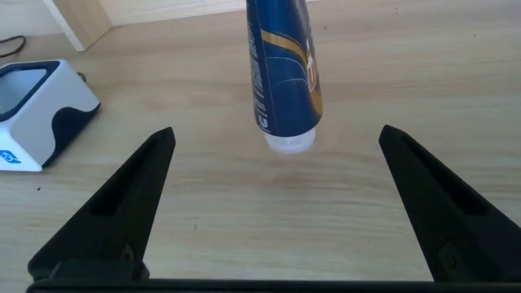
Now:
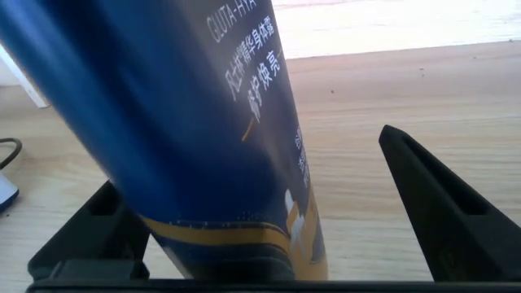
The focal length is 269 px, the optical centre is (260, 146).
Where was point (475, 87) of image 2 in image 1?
[432, 20]
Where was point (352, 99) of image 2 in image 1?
[342, 32]
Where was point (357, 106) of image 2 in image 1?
[346, 36]
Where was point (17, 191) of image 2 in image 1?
[100, 103]
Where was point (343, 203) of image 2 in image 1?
[334, 93]
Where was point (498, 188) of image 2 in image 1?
[431, 79]
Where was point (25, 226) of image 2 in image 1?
[117, 122]
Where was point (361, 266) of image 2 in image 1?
[344, 121]
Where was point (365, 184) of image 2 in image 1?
[349, 82]
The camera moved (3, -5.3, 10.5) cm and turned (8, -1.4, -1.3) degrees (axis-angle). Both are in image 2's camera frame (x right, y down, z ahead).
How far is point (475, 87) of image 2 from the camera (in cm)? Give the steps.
Same point in image 1: (432, 20)
Lens distortion: small
With the camera's turn undone = (432, 20) rotated by (-8, 1.4, 1.3) degrees = (434, 65)
Shift in x = 434 - 475 = -41 px
Pixels from centre = 434 - 260 = 174 px
Depth = (focal length * move right - pixels from centre * move ahead) / shift = (269 * 3 - 174 * 10.5) / (-41) = (807 - 1827) / (-41) = -1020 / (-41) = 24.9 cm
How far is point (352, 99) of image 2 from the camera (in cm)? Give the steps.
Same point in image 1: (342, 32)
Lens distortion: small
With the camera's turn undone = (342, 32) rotated by (-8, 1.4, 1.3) degrees = (347, 75)
Shift in y = 75 - 99 = -24 px
Pixels from centre = 75 - 146 = -71 px
Depth = (focal length * move down - pixels from centre * move ahead) / shift = (269 * (-5.3) - (-71) * 10.5) / (-24) = (-1425.7 - (-745.5)) / (-24) = -680.2 / (-24) = 28.3 cm
